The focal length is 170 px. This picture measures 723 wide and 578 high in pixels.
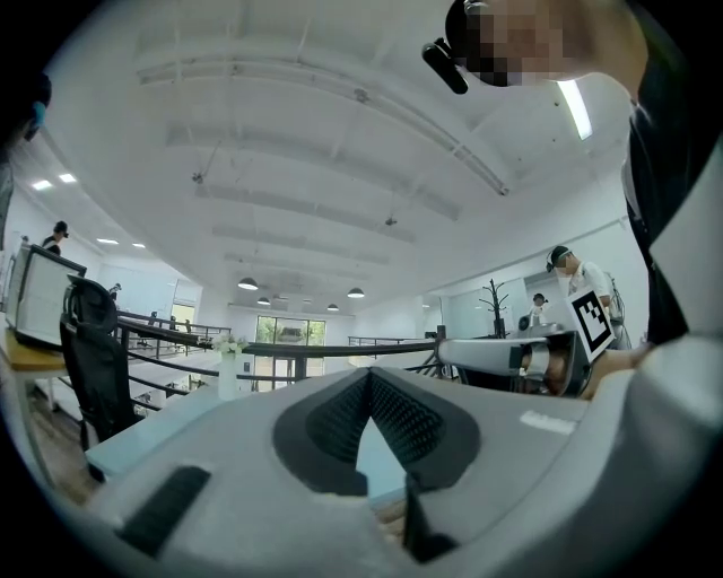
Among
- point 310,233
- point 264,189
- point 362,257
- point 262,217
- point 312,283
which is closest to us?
point 264,189

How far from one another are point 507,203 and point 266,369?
370.75 inches

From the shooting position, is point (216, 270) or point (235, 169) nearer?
point (235, 169)

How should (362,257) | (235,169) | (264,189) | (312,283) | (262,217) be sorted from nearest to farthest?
1. (235,169)
2. (264,189)
3. (262,217)
4. (362,257)
5. (312,283)

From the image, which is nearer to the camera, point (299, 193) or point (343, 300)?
point (299, 193)

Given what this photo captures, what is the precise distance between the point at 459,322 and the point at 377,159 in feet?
16.117

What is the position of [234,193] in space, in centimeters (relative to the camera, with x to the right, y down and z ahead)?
(-272.6, -193.5, 275.3)

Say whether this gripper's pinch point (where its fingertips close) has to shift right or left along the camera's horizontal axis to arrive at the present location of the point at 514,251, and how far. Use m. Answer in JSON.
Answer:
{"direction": "right", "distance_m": 3.047}

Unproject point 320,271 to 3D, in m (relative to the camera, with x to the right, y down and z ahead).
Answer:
(-1.612, -0.543, 5.837)

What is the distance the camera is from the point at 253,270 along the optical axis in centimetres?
534.0

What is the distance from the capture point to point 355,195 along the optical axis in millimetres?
3162

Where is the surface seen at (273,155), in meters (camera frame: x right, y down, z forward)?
(-1.363, -1.949, 1.968)

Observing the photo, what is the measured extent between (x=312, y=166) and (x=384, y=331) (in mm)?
4782

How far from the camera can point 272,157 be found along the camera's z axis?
217.7cm

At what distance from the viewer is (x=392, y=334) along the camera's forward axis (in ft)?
16.847

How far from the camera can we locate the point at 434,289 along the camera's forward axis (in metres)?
4.508

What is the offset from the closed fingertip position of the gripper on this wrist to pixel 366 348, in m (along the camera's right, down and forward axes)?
(-0.006, 0.445, 1.229)

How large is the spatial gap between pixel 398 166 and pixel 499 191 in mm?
1829

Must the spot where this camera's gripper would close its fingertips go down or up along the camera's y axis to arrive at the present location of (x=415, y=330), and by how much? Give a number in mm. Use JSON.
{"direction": "down", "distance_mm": 1162}

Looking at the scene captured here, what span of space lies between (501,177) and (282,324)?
7.432m

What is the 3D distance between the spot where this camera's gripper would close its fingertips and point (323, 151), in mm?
3058

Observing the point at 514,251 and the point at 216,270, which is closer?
the point at 514,251

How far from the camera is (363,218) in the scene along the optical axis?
3.847 metres

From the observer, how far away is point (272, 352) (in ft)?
3.343

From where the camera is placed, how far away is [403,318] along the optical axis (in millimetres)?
5019

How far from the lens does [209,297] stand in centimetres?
432.0

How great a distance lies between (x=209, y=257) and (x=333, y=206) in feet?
13.562
